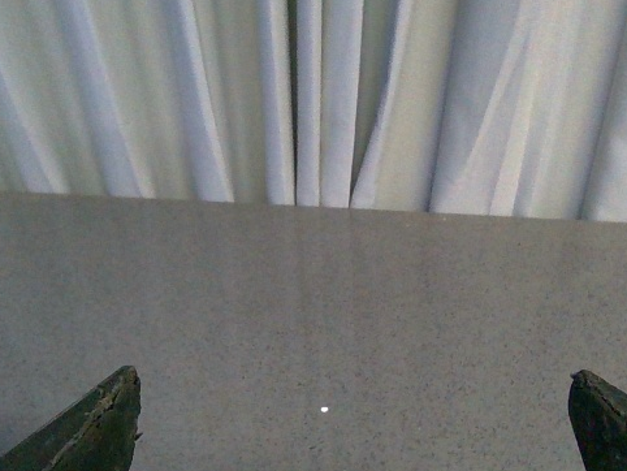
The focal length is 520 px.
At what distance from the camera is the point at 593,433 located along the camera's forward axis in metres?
0.089

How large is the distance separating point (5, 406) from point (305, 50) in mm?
455

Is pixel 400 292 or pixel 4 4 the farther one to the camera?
pixel 4 4

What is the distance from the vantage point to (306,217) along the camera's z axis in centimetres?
68.2

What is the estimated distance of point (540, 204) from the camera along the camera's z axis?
0.651 meters

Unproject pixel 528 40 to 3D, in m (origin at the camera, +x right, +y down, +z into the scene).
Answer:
(0.213, -0.192, 0.523)

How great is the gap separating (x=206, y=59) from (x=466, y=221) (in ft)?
1.231

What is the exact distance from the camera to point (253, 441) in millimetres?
358

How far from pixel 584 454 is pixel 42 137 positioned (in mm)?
791

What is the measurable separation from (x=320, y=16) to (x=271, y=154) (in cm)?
17.7

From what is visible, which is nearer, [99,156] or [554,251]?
[554,251]

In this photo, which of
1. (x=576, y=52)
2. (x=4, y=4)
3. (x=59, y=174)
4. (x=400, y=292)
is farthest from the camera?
(x=59, y=174)

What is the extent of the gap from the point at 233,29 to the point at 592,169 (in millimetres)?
456

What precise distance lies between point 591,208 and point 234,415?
49.9 cm

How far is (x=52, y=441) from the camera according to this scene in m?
0.074

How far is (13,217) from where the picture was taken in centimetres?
70.1

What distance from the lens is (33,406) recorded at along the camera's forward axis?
394 mm

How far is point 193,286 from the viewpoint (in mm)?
541

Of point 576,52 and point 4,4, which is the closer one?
point 576,52

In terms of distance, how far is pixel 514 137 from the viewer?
588 millimetres

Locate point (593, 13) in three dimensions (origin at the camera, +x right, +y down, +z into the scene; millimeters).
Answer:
(285, -226, 538)

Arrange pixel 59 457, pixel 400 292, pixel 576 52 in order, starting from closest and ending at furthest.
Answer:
1. pixel 59 457
2. pixel 400 292
3. pixel 576 52

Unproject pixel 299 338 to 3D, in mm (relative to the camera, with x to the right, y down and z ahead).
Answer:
(-12, 93, 460)
